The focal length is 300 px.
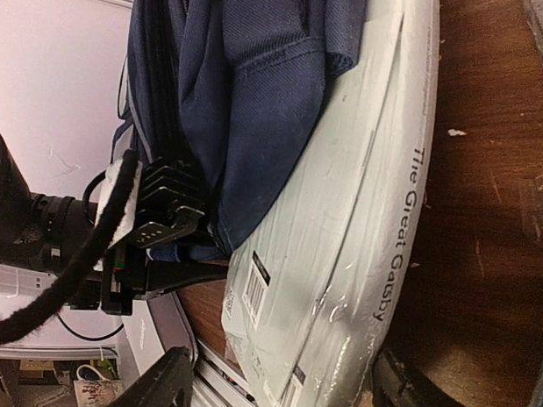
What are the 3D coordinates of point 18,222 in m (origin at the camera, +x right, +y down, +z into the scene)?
(-0.148, 0.011, 0.130)

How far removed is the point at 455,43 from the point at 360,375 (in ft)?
0.491

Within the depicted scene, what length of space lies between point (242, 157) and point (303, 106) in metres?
0.036

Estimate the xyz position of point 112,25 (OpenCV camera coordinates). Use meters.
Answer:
(-0.468, -0.521, 0.680)

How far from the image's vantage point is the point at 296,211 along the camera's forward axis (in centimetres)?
12.4

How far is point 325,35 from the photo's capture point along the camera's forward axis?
103 millimetres

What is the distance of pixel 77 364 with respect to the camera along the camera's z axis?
0.718 m

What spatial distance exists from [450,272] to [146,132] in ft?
0.492

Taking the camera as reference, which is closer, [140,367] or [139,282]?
[139,282]

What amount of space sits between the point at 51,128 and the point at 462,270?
84.6 cm

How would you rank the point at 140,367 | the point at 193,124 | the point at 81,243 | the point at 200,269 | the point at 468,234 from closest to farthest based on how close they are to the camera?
the point at 468,234, the point at 193,124, the point at 81,243, the point at 200,269, the point at 140,367

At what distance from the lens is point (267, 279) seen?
0.136 metres

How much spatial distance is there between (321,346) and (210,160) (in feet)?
0.298

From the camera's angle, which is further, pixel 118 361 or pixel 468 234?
pixel 118 361

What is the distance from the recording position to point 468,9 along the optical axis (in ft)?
0.336

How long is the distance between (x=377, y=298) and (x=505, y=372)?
7.4 centimetres

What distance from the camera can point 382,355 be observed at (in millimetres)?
82

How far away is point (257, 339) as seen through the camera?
0.138 m

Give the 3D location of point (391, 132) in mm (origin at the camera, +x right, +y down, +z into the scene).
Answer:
(37, -22, 85)

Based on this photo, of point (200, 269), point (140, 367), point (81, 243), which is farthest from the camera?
point (140, 367)

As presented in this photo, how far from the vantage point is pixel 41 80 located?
1.881 feet

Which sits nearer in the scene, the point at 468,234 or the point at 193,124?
the point at 468,234

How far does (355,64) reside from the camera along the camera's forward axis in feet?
0.332
